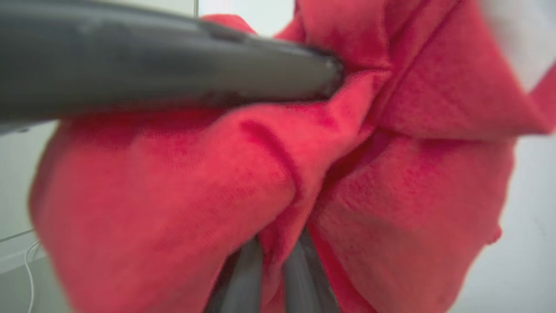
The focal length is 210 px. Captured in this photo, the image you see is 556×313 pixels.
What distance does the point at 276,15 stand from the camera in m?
0.675
